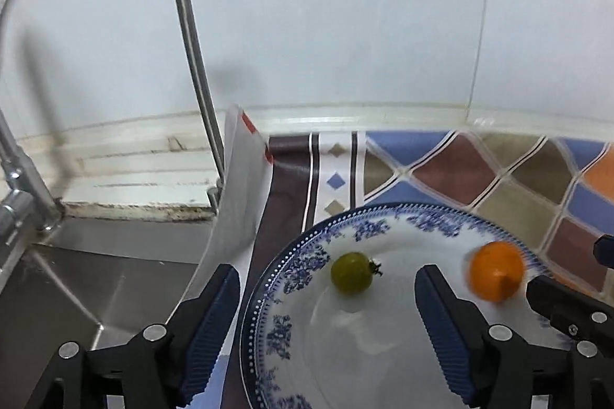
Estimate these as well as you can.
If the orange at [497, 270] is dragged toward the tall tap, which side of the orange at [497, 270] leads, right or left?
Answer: left
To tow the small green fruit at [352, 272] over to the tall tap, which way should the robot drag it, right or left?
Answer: left
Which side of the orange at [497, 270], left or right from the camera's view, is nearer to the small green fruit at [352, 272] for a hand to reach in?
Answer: left
